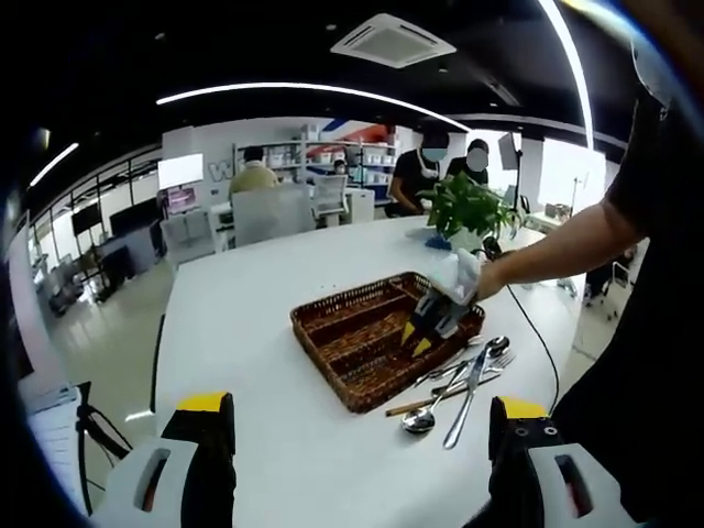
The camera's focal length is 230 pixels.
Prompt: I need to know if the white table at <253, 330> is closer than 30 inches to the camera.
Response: Yes.

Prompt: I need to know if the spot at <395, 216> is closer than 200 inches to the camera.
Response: Yes.

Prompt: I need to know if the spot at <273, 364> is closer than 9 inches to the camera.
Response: No.

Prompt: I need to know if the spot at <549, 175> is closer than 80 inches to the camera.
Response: No.

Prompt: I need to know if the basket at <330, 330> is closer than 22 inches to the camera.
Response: Yes.

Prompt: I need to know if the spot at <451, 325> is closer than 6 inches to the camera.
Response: No.

